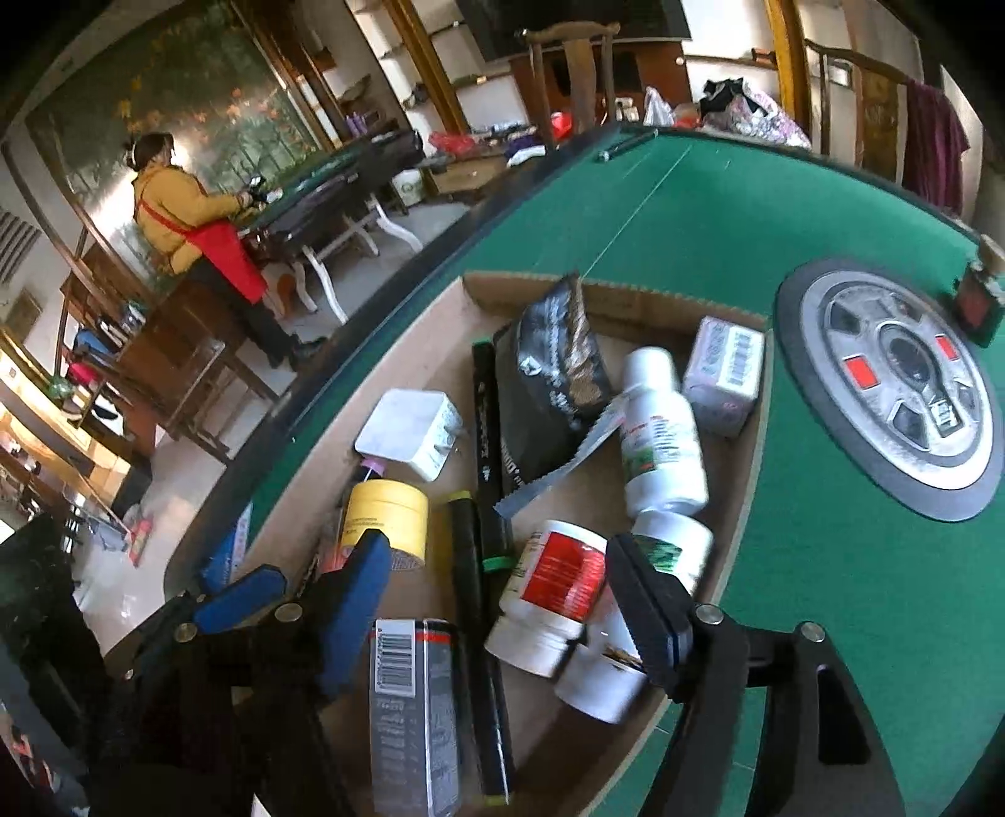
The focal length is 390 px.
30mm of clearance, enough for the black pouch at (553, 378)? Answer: No.
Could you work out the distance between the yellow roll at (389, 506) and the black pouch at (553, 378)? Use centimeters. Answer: 8.9
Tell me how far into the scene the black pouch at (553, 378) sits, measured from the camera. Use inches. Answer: 6.4
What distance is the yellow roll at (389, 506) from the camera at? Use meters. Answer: 0.160
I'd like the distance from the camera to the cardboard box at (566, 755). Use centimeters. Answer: 11.2
